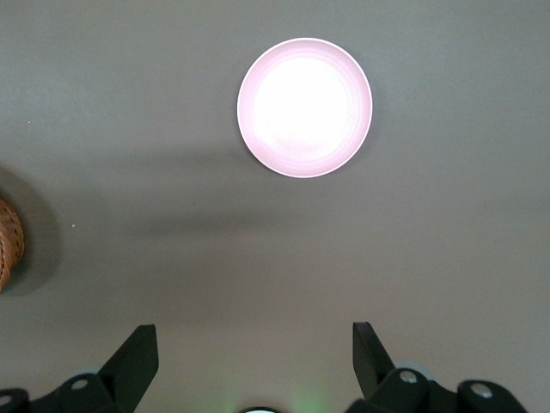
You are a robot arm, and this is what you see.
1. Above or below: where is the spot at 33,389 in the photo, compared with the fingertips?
Below
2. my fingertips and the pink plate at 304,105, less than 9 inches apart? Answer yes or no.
No
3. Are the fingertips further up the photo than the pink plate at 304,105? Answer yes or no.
No
